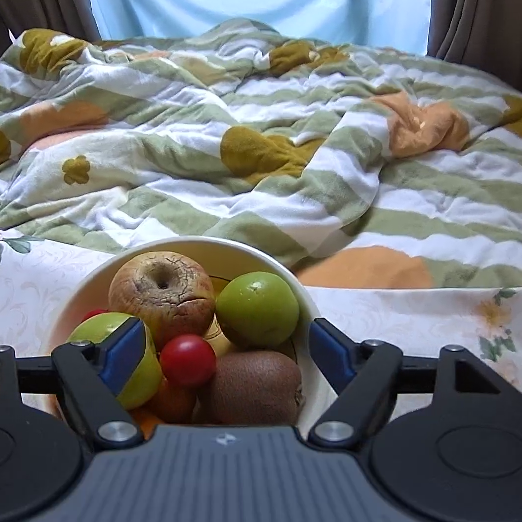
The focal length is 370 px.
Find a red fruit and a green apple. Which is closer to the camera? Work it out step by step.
Red fruit: pixel (187, 359), depth: about 19.0 cm
Green apple: pixel (259, 308), depth: about 21.6 cm
Comparison: 19.0 < 21.6
Closer: red fruit
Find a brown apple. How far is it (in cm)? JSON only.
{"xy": [163, 297], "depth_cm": 21.3}
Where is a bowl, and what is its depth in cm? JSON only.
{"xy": [81, 290], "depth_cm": 26.3}
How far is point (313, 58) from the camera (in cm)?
89.9
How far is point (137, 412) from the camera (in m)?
0.177
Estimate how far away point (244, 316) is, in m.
0.217
